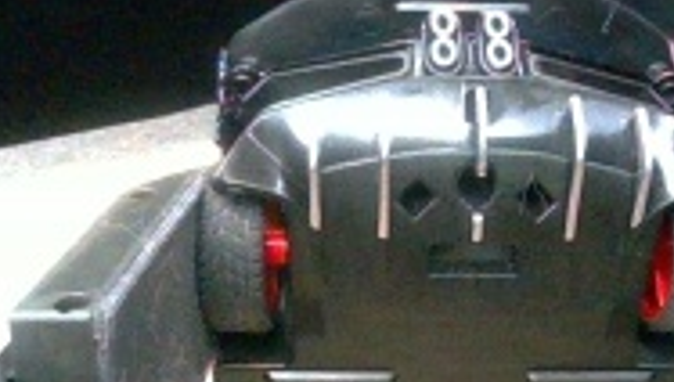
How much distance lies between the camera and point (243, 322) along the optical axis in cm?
9.5

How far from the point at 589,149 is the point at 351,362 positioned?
38 mm

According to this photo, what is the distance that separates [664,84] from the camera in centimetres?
9.6

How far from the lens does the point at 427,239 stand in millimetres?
87

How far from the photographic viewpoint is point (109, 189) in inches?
24.72

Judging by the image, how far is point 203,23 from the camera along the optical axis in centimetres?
147.7

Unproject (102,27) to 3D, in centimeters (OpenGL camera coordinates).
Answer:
(-40.7, 28.7, -139.7)

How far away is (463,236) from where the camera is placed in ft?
0.28

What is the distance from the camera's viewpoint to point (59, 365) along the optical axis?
0.228ft

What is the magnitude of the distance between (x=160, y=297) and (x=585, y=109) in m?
0.05

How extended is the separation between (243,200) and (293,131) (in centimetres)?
1.1

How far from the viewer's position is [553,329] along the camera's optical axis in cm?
9.2

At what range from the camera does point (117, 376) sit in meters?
0.07

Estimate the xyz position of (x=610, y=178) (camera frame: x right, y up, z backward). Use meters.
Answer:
(0.030, 0.001, -0.084)

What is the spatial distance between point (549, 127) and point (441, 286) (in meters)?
0.02

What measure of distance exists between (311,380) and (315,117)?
33mm

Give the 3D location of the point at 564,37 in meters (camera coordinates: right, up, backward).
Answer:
(0.028, 0.019, -0.094)

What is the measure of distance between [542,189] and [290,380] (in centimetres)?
3.9
